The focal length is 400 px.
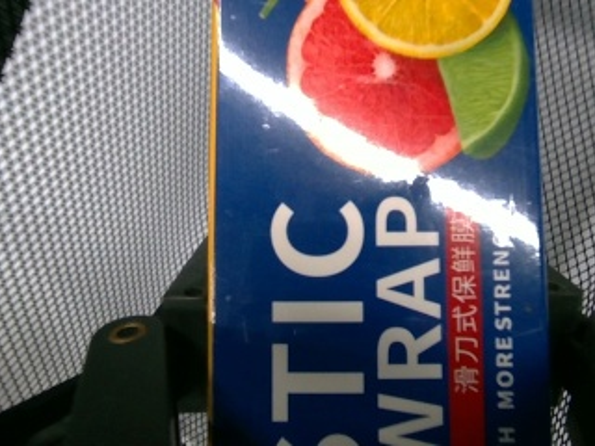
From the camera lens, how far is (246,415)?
57mm

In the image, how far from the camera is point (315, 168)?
0.057m

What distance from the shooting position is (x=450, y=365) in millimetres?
54

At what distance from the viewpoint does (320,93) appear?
0.058 m

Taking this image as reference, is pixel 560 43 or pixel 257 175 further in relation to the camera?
pixel 560 43

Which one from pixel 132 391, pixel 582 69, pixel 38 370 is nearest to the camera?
pixel 132 391

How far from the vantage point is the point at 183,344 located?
0.067 metres

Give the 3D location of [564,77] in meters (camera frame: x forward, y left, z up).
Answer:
(0.166, -0.114, 0.062)

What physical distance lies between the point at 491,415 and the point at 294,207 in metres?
0.040

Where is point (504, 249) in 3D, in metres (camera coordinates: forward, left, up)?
(0.055, -0.029, -0.004)

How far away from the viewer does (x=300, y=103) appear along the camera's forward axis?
58 mm

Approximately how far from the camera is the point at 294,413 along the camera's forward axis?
2.21 inches

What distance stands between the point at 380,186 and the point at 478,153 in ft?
0.048

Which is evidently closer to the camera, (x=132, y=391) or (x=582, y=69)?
(x=132, y=391)

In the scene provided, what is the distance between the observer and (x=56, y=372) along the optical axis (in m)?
0.239

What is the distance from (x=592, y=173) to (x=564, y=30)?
0.063m

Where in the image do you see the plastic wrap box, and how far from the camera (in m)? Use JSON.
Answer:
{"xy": [376, 279], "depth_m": 0.055}
